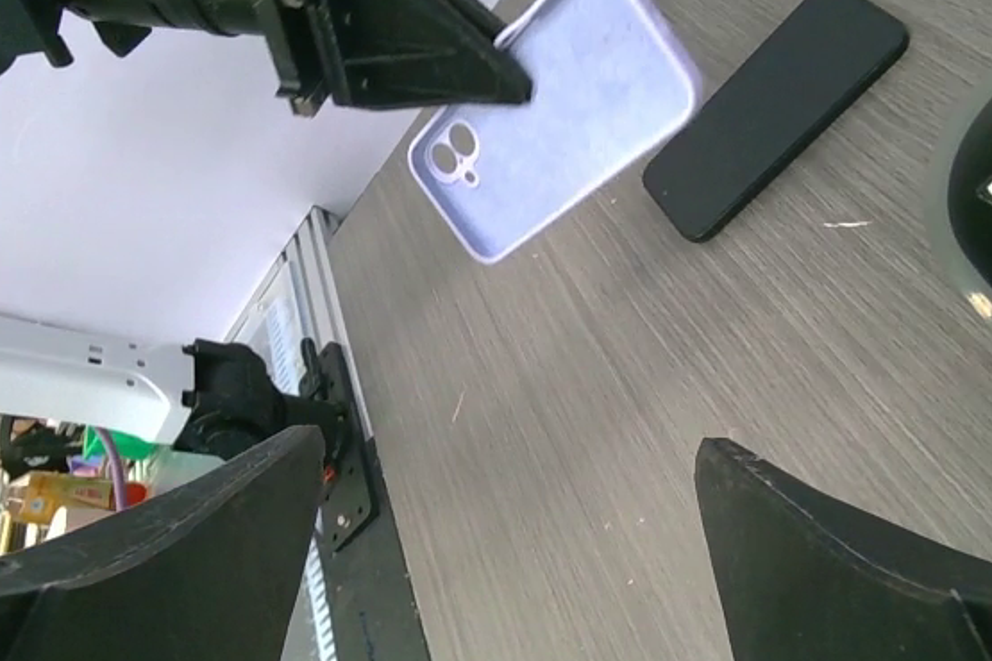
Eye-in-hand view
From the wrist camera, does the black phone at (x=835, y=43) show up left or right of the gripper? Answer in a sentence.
To center on the black phone at (x=835, y=43), the arm must translate right.
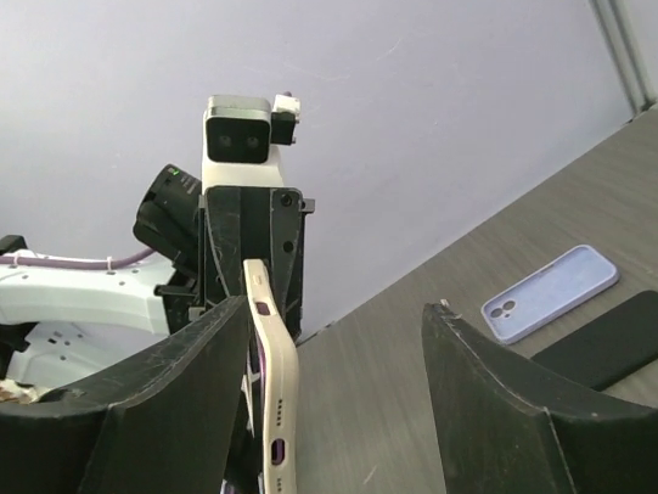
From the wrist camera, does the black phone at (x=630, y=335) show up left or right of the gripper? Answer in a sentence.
To center on the black phone at (x=630, y=335), the arm must translate right.
